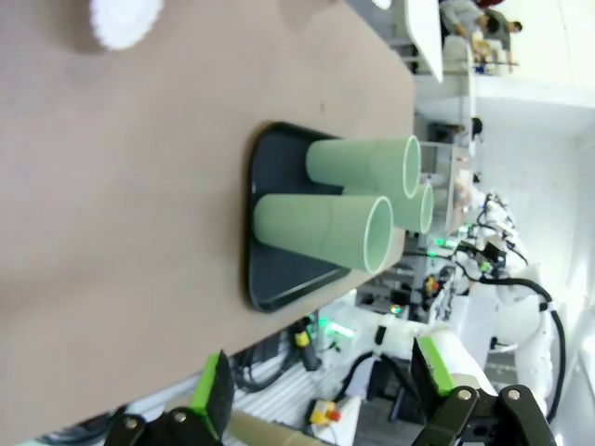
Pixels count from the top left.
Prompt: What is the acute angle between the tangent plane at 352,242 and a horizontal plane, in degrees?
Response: 89

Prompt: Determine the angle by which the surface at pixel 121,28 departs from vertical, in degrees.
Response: 88

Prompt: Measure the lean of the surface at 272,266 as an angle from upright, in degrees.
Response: 89

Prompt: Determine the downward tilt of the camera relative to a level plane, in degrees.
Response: 33

